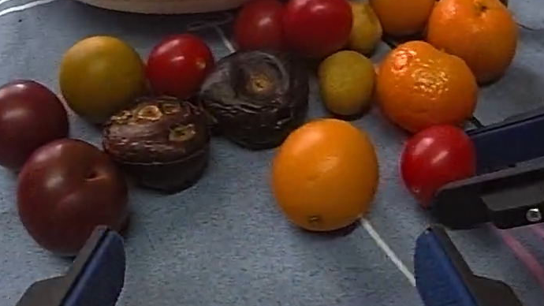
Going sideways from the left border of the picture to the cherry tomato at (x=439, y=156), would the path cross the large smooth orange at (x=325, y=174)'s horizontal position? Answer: yes
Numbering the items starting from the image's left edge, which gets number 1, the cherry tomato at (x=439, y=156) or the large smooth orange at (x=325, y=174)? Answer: the large smooth orange
